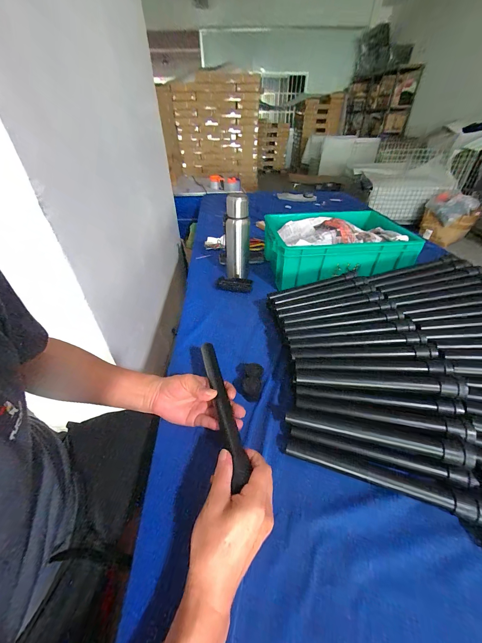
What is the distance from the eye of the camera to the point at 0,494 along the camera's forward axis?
207 mm

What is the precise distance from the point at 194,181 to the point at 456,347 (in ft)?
6.28

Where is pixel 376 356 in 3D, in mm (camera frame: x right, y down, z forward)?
(240, 62, 440)

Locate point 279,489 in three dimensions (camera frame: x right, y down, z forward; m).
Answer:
(0.054, 0.233, 0.344)

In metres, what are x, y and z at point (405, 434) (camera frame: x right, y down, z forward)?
(0.237, 0.163, 0.357)

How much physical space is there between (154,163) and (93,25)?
18.78 inches

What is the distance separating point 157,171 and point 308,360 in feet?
4.44

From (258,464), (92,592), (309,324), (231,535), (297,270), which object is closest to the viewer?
(231,535)

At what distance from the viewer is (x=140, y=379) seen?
41.9 centimetres

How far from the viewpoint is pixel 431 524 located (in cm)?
30.9

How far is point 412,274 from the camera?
0.62 meters

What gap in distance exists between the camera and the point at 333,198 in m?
1.56

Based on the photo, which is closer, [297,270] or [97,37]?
[297,270]

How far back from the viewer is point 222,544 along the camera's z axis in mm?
240

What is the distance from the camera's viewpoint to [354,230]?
0.76 m

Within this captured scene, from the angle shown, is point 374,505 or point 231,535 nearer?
point 231,535

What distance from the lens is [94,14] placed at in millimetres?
799

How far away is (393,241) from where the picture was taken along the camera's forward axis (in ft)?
2.24

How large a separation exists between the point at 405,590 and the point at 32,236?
0.87m

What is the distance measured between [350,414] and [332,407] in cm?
2.8

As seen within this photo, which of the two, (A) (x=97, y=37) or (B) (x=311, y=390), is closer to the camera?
(B) (x=311, y=390)

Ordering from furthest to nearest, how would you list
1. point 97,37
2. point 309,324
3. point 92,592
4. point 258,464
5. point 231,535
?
point 97,37 > point 309,324 > point 92,592 > point 258,464 > point 231,535

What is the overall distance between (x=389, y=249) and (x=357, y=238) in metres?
0.09
